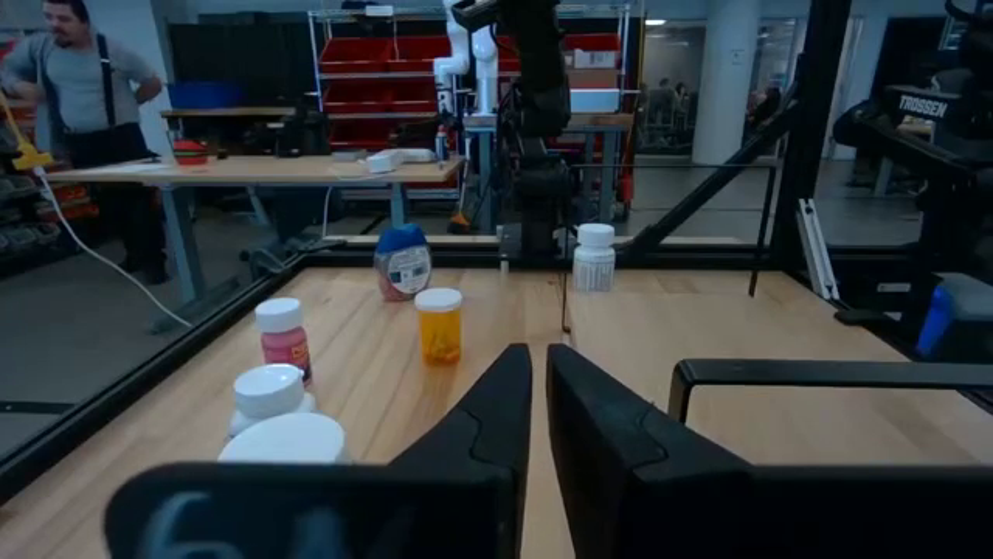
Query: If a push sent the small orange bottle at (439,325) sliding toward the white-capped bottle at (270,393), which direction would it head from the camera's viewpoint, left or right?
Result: left
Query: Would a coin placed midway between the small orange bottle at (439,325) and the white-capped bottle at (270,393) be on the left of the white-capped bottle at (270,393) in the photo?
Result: no
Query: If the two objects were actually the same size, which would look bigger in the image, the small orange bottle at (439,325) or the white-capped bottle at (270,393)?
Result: the white-capped bottle
